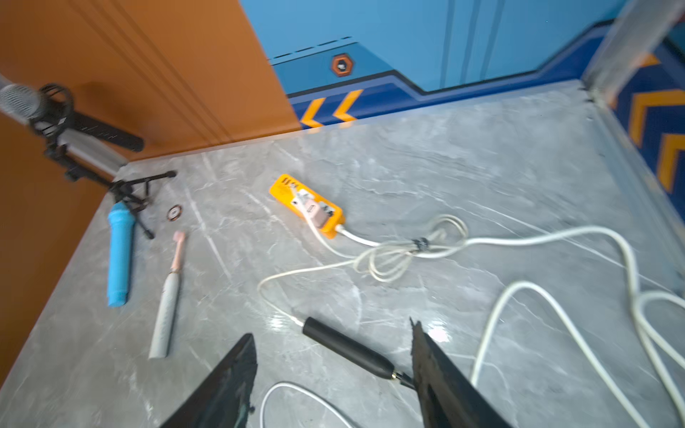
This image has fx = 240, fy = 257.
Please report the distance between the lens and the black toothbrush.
From the lens, the black toothbrush is about 32.8 centimetres away.
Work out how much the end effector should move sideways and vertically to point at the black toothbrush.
To point right at the black toothbrush, I need to shift 1.7 centimetres right and 21.8 centimetres down.
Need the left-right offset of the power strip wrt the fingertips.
Measured left/right from the fingertips, the power strip sits 11.2 centimetres left.
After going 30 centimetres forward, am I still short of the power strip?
yes
